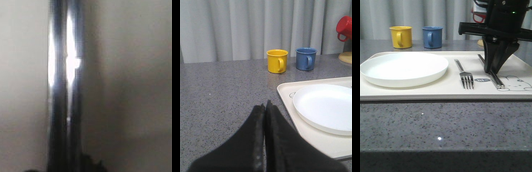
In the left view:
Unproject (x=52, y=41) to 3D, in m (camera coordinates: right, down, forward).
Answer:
(-0.010, -0.013, 0.117)

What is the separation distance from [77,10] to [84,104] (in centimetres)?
2.9

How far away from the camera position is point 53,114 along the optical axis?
0.121 meters

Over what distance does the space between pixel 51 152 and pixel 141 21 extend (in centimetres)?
4.7

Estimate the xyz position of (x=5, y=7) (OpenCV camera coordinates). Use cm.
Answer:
(-2.4, -2.3, 11.9)

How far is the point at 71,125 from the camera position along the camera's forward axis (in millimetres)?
121

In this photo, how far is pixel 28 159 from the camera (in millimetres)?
130

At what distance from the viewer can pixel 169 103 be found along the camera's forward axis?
0.403 feet

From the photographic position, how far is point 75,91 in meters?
0.120

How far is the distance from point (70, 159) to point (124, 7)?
47 mm

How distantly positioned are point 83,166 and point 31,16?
46 mm

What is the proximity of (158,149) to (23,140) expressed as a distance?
0.042 metres

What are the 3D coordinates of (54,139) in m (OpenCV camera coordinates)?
(-0.009, 0.016, 0.122)

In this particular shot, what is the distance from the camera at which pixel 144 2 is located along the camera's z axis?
117 millimetres

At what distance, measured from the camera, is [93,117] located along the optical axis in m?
0.125

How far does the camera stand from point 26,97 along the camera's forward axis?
0.125 meters

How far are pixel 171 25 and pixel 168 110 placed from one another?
0.025 m

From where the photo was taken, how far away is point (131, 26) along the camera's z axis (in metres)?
0.119
